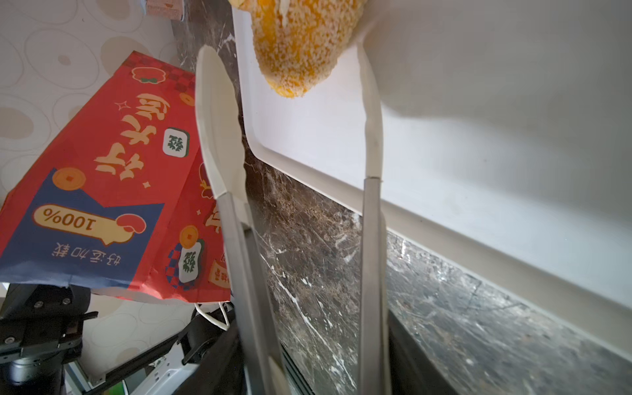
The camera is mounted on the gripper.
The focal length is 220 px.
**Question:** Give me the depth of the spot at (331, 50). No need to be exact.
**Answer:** 0.12 m

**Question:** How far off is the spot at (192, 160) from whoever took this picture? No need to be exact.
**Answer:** 0.27 m

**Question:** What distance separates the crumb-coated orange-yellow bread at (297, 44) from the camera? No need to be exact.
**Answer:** 0.11 m

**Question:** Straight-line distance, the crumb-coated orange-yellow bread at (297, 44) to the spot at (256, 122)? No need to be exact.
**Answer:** 0.19 m

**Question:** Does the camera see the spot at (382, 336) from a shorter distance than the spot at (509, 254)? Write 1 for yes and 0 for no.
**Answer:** 1

